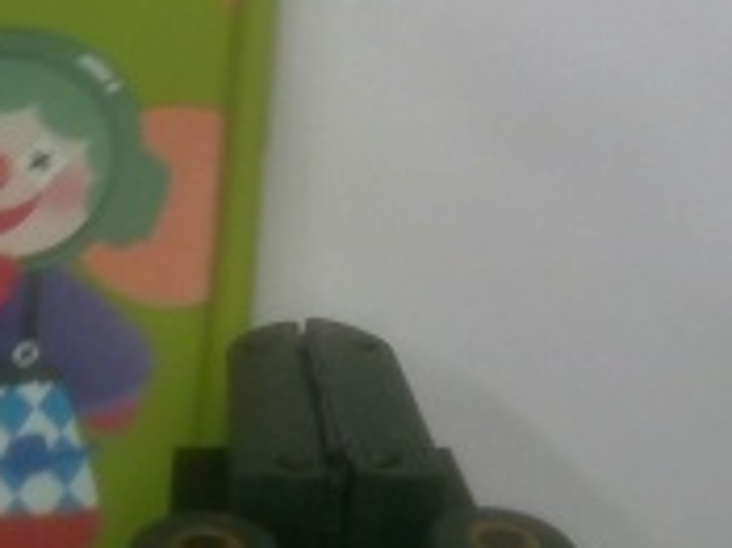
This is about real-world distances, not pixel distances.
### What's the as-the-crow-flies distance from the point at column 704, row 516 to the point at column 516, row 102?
approx. 6.7 cm

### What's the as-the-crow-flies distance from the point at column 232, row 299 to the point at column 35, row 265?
approx. 2.2 cm

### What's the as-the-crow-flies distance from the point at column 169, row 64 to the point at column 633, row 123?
approx. 7.2 cm

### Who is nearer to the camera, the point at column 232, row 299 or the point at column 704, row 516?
the point at column 232, row 299

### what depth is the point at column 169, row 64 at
approx. 13.2 cm

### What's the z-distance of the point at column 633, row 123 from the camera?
approx. 15.0 cm

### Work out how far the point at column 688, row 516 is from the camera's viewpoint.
approx. 12.5 cm

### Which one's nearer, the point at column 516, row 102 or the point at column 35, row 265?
the point at column 35, row 265

